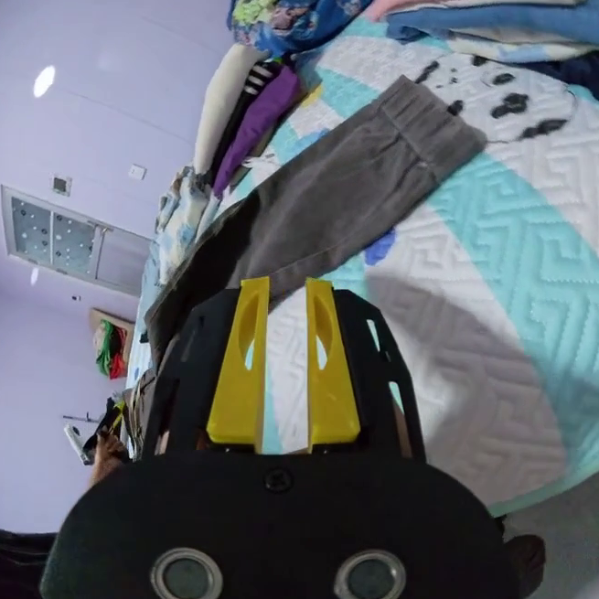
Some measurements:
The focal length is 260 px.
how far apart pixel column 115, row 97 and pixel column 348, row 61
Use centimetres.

165.6 centimetres

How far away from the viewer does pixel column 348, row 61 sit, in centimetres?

38.7 centimetres

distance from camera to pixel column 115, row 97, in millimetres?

1073 millimetres

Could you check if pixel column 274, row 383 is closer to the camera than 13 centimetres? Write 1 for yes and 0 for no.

0

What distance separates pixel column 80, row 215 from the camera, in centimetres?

163.2 centimetres

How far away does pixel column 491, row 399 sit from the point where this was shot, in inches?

5.2 inches

